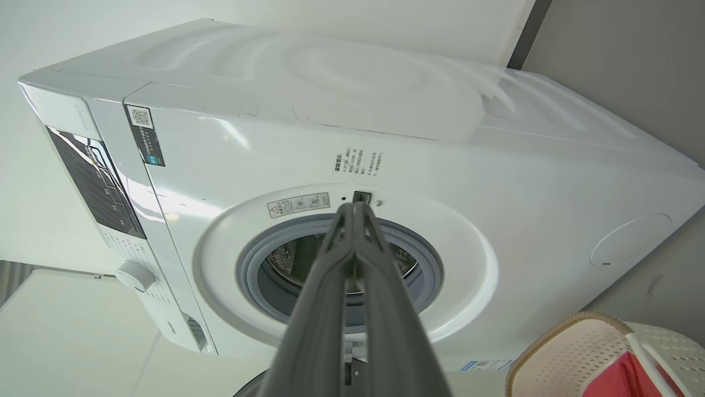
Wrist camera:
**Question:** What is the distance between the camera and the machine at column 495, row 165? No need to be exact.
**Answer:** About 29 centimetres

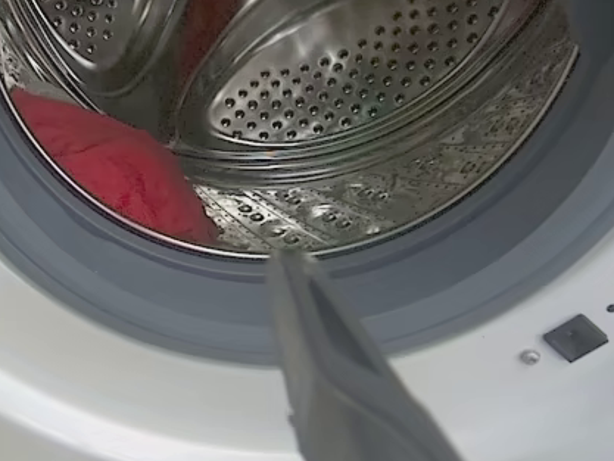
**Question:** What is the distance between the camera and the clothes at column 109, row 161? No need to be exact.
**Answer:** About 51 centimetres

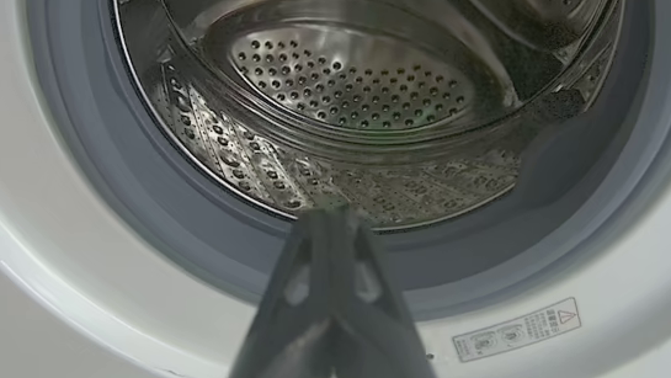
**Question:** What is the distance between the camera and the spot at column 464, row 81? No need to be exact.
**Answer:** About 72 centimetres

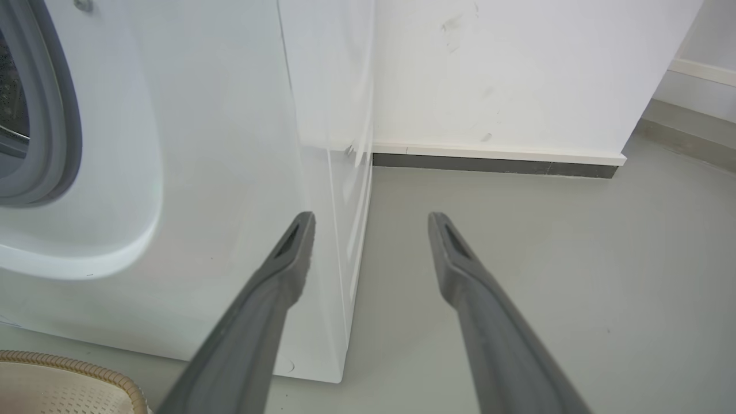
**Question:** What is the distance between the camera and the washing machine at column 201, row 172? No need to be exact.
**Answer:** About 16 centimetres

